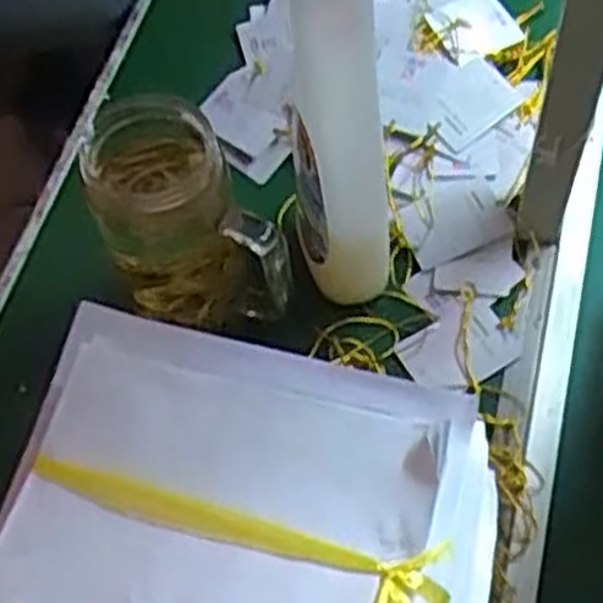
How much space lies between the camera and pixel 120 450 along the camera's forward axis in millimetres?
468

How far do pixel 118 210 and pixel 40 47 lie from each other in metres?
0.427

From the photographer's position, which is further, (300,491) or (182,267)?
(182,267)

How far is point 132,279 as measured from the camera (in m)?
0.563

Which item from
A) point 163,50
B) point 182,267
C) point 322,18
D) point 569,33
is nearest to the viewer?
point 322,18

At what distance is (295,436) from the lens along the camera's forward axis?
0.463 m

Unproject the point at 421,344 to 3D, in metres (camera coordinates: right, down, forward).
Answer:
(0.076, 0.027, 0.600)

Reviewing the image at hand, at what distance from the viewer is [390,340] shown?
606 millimetres

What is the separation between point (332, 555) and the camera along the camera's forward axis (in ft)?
1.402

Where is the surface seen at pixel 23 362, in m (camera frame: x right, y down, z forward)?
(-0.169, 0.038, 0.602)

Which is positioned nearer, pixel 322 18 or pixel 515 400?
pixel 322 18

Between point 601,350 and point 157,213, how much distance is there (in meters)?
0.293

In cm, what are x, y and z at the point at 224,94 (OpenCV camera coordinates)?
(-5.6, -15.2, 72.2)

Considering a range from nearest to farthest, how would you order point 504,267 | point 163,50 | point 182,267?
point 182,267, point 504,267, point 163,50

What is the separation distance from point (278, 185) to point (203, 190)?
19.9 centimetres

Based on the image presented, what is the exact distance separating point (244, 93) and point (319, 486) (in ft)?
1.223

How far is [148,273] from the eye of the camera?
1.833 ft

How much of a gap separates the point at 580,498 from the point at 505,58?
35.3 cm

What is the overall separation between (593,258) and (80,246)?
347mm

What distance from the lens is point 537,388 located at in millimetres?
579

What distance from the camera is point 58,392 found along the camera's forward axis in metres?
0.494

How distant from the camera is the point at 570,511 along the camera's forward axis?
1.765 feet

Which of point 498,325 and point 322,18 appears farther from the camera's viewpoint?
point 498,325
